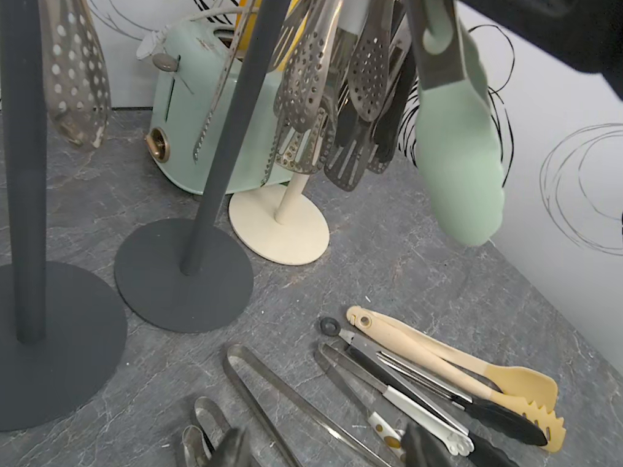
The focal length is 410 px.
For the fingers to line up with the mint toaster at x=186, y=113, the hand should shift 148 mm left.
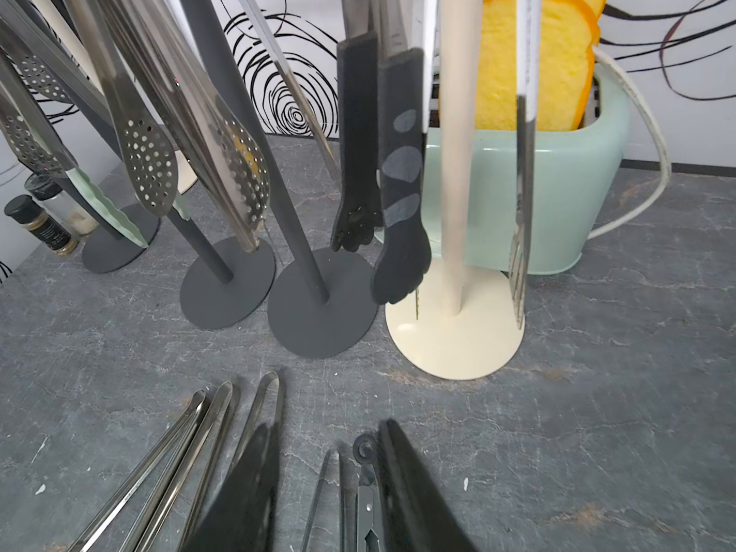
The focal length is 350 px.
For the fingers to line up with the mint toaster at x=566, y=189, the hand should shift 191 mm right.
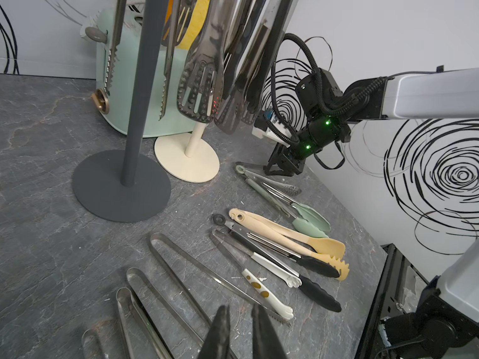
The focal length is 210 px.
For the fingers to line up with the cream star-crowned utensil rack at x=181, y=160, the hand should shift 119 mm left.
